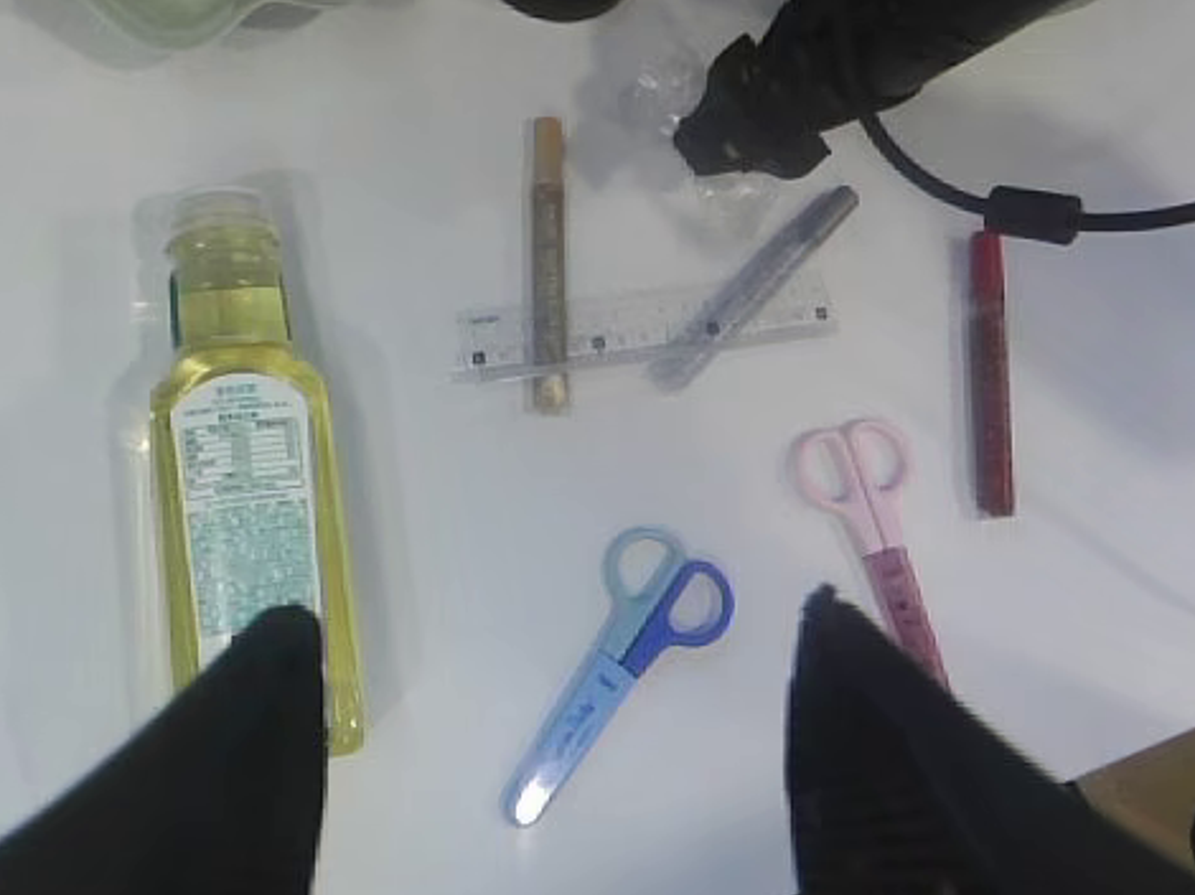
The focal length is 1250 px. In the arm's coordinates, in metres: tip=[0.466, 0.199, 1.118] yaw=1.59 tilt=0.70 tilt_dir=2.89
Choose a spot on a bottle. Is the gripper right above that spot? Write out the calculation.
Bottle: pixel (242, 481)
Going straight down, the gripper lands at: (329, 731)
Gap right in the picture ≈ -0.037 m
Gap up in the picture ≈ 0.077 m
Picture right, in the arm's axes = (cos(yaw), sin(yaw)) = (cos(1.59), sin(1.59)) = (-0.019, 1.000)
Picture up, in the arm's axes = (-sin(yaw), cos(yaw)) = (-1.000, -0.019)
Move = gap right × picture right + gap up × picture up = -0.037 × (-0.019, 1.000) + 0.077 × (-1.000, -0.019) = (-0.076, -0.038) m
Goal = tip + move = (0.466, 0.199) + (-0.076, -0.038) = (0.390, 0.161) m
Distance to move = √((-0.076)² + (-0.038)²) = 0.085 m
Lined up (within 0.02 m)? 0.085 ≥ 0.02, so no
